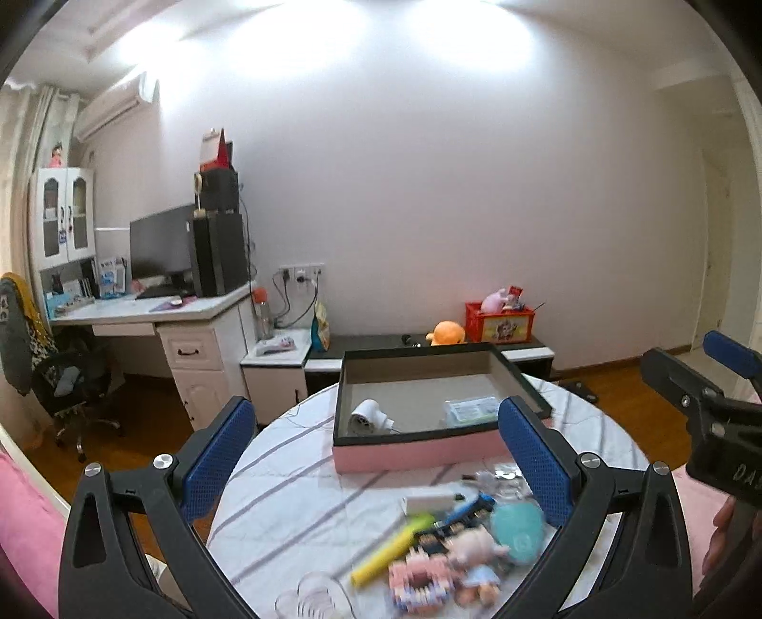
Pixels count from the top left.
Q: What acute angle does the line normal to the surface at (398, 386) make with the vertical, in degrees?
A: Approx. 3 degrees
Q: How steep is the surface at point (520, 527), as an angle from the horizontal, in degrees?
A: Approx. 5 degrees
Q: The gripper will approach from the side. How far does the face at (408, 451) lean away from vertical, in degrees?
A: Approx. 4 degrees
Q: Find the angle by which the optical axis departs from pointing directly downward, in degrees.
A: Approx. 72 degrees
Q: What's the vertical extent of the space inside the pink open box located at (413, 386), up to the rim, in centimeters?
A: Approx. 5.1 centimetres
